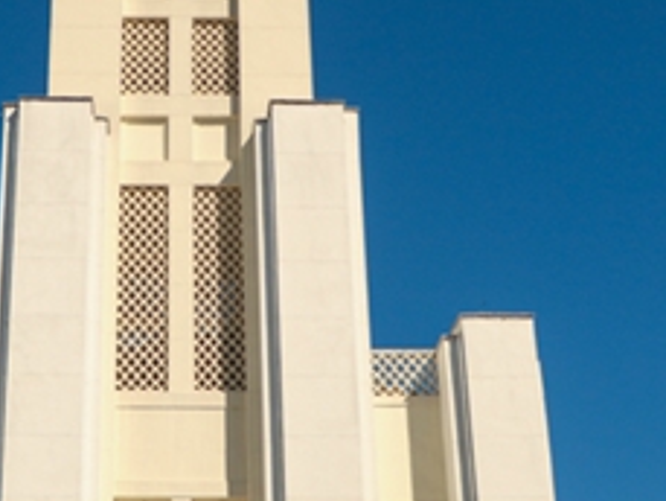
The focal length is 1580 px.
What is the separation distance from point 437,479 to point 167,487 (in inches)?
158

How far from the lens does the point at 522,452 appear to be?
2340 centimetres

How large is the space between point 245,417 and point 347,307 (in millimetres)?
2251

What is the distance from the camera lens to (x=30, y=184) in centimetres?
2441

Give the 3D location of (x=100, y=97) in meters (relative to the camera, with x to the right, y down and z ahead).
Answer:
(-3.88, -2.56, 26.24)

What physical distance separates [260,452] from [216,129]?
6.10m

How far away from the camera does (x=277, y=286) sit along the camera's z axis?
23.9 m

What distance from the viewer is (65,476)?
868 inches

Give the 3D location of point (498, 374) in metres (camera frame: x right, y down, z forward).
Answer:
(2.44, 1.84, 23.98)

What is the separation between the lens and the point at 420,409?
24.3 m

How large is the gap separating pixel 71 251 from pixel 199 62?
200 inches

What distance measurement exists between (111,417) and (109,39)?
696 cm

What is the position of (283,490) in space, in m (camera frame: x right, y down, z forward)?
(-0.70, 3.39, 22.39)

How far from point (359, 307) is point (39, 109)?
19.7 ft

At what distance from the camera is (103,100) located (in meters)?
26.2

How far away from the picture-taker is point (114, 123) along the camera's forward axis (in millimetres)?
26094

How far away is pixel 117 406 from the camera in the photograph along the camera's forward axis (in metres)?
23.7

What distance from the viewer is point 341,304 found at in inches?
940
